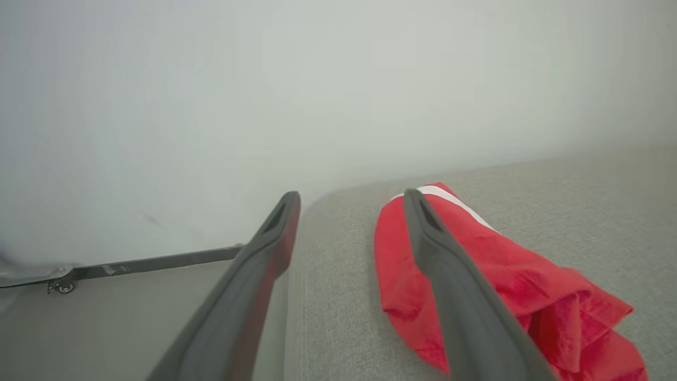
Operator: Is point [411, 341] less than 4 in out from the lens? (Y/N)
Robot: N.
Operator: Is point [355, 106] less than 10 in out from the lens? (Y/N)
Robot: N.
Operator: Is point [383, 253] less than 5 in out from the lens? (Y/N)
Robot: N.
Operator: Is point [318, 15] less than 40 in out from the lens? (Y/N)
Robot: Y.
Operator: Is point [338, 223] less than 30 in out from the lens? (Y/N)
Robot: Y.
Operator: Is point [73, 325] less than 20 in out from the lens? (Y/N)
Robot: N.
